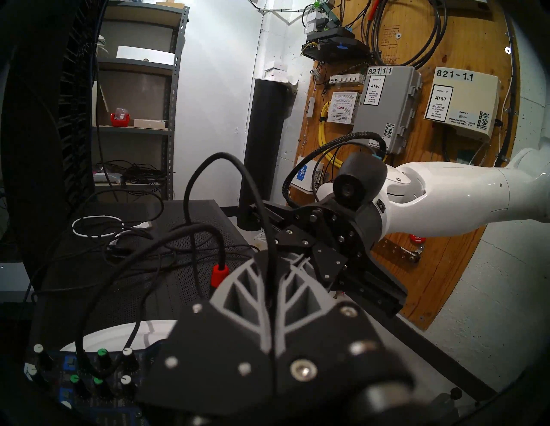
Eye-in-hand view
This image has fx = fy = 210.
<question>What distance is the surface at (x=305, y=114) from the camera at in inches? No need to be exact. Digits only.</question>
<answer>57</answer>
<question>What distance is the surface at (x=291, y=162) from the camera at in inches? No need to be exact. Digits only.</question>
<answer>65</answer>
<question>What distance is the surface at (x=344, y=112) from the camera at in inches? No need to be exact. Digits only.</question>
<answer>44</answer>
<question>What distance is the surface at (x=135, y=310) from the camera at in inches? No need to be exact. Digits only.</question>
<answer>9</answer>
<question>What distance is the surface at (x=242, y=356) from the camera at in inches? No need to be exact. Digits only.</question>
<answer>2</answer>
